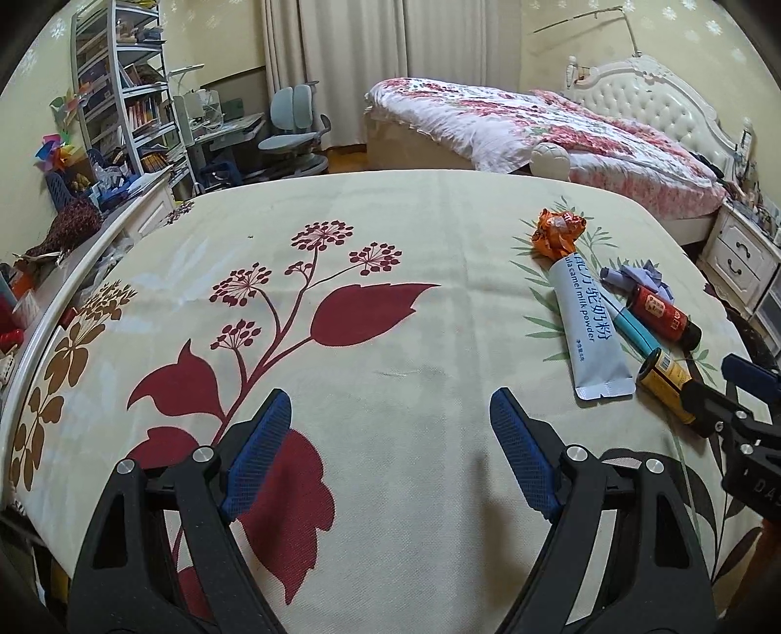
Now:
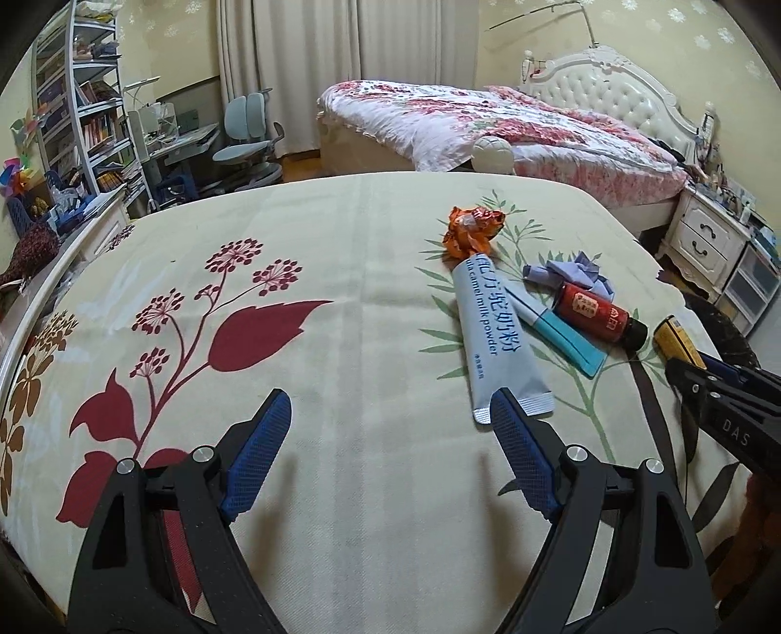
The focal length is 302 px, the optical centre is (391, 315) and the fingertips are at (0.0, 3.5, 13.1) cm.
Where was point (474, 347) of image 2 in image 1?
[575, 334]
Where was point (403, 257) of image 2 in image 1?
[496, 251]
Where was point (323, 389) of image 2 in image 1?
[440, 368]
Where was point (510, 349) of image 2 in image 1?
[604, 337]
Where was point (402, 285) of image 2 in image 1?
[501, 276]
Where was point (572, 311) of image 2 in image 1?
[644, 310]
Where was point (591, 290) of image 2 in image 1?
[657, 294]
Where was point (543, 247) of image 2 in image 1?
[612, 253]
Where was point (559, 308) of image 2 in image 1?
[633, 308]
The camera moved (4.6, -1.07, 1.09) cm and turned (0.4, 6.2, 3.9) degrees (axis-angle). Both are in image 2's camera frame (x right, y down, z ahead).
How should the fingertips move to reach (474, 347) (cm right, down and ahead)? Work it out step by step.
Match in image 1: (575, 334)
Lens distortion: too large to triangulate
Depth ≈ 14.6 cm
Right of the camera = (x − centre x) × depth / focal length = (474 − 391) × 14.6 / 302 = 4.0 cm
Down from the camera = (y − centre y) × depth / focal length = (347 − 315) × 14.6 / 302 = 1.5 cm
Offset = (right, down, depth) − fingertips = (4.0, 1.5, 14.6) − (0.0, 3.5, 13.1) = (4.0, -2.0, 1.5) cm
Between the fingers? no
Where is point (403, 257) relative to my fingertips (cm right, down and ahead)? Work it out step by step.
Match in image 1: (496, 251)
Lens distortion: too large to triangulate
Depth ≈ 22.3 cm
Right of the camera = (x − centre x) × depth / focal length = (403 − 391) × 22.3 / 302 = 0.9 cm
Down from the camera = (y − centre y) × depth / focal length = (257 − 315) × 22.3 / 302 = -4.3 cm
Offset = (right, down, depth) − fingertips = (0.9, -4.3, 22.3) − (0.0, 3.5, 13.1) = (0.9, -7.8, 9.2) cm
Between the fingers? no
